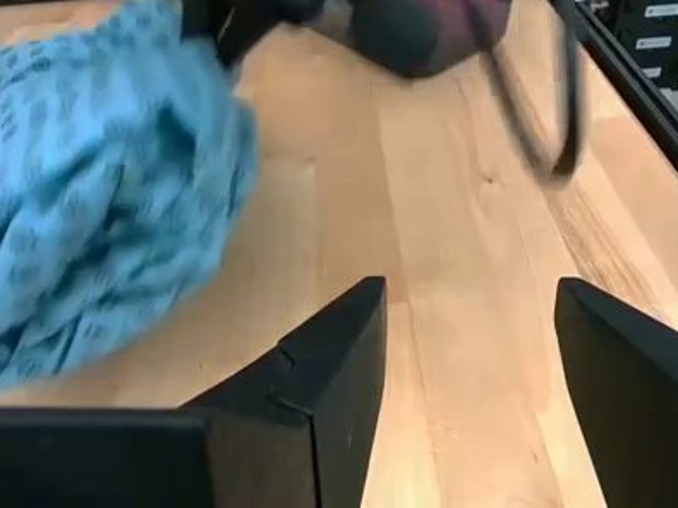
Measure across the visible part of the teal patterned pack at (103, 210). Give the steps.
Real size ≈ 17.0 cm
Endpoints: (69, 369), (149, 0)
Apparent size = √((149 − 69)² + (369 − 0)²) = 378 px
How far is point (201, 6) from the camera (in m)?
0.254
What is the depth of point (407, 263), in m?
0.366
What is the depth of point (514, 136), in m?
0.493
